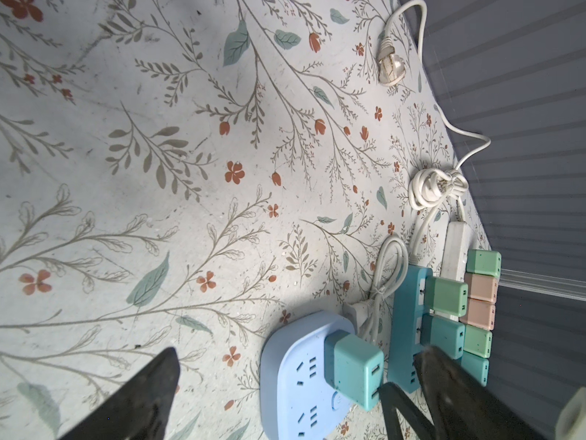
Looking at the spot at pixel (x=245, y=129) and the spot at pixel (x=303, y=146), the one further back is the spot at pixel (x=303, y=146).
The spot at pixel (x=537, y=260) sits 669 millimeters from the camera.
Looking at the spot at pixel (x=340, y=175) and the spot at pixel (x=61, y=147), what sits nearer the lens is the spot at pixel (x=61, y=147).
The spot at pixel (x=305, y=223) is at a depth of 241 millimeters.
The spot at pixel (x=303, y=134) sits 235 millimeters from the camera.
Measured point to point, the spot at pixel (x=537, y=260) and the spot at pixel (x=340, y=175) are 765 millimeters apart.
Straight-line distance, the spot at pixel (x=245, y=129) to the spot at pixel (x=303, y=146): 61 millimeters.
